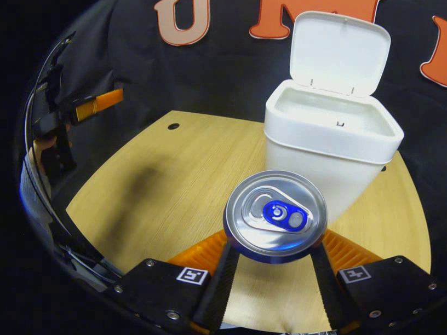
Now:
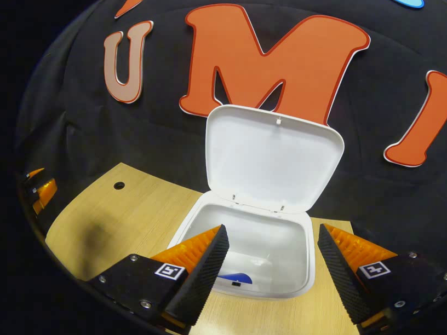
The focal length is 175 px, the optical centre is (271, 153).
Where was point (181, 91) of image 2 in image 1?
[251, 23]
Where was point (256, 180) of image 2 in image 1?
[331, 69]
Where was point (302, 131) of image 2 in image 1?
[360, 30]
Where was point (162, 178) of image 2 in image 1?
[222, 111]
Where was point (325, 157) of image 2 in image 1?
[379, 48]
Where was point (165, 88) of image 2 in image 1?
[234, 23]
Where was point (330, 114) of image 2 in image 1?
hidden
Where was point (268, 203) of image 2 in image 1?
[340, 91]
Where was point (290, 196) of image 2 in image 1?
[357, 84]
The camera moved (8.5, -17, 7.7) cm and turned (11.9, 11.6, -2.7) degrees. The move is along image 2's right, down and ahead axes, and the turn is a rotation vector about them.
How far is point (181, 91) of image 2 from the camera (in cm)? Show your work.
Same point in image 1: (251, 23)
Lens distortion: too large to triangulate
Estimated depth ≈ 32.8 cm
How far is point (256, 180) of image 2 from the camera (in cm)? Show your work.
Same point in image 1: (331, 69)
Lens distortion: too large to triangulate
Estimated depth ≈ 27.8 cm
